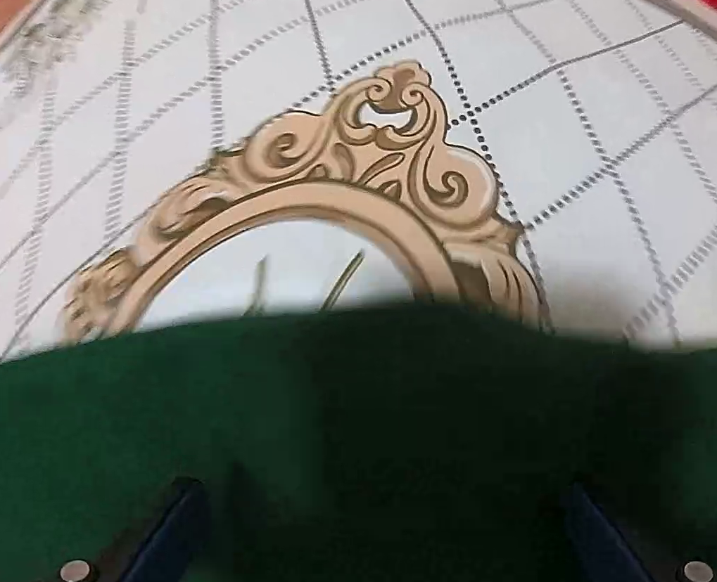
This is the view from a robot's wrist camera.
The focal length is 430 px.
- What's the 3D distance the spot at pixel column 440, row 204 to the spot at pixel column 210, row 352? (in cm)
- That's roughly 9.2 cm.
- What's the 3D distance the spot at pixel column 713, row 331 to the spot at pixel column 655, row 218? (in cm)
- That's roughly 5.3 cm.
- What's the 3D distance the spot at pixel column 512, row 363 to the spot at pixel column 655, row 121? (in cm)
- That's roughly 15.0 cm.
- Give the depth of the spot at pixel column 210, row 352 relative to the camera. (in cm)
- Close to 12.3 cm.
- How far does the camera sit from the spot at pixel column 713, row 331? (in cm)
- Roughly 13.3 cm.
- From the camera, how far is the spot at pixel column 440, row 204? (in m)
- I'd estimate 0.150 m.
